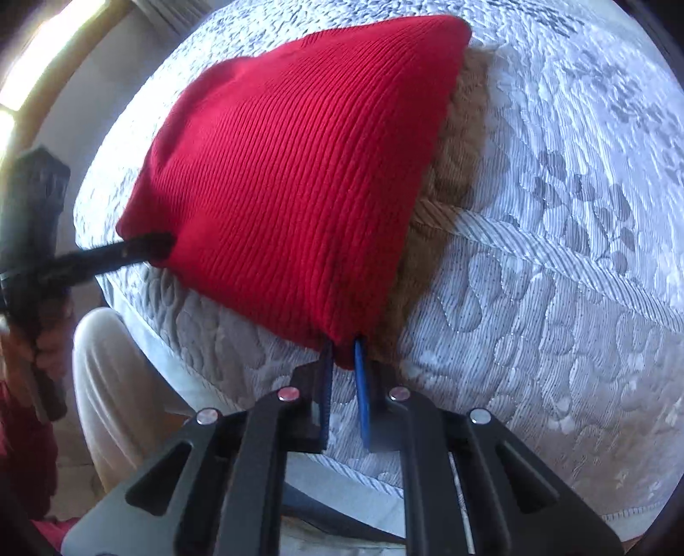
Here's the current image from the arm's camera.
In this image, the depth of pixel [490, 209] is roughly 11.9 centimeters.
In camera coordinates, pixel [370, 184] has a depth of 10.8 centimeters.
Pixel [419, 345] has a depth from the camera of 11.9 centimeters.
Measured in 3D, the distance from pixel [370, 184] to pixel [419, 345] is 7.7 centimeters.
